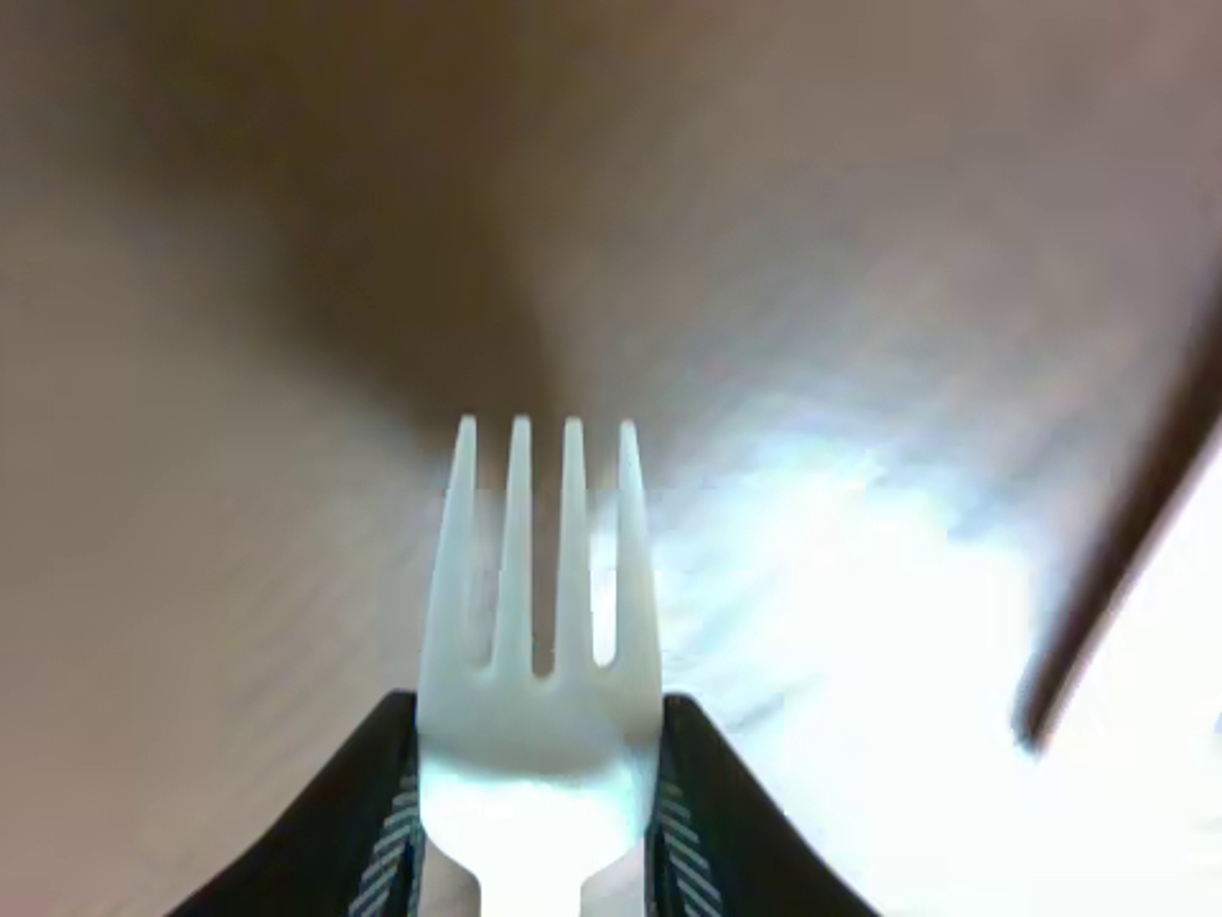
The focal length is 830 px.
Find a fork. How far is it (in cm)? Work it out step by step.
Location: (535, 742)
Edge pixels: (421, 667), (660, 667)
Span in the image = 660 - 421 = 239 px
Actual span: about 2.6 cm
Distance = focal length * actual span / span in the image = 830 * 2.6 / 239 = 9.0 cm
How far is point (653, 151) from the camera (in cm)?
10.4
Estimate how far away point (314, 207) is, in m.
0.109
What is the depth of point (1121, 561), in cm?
12.4
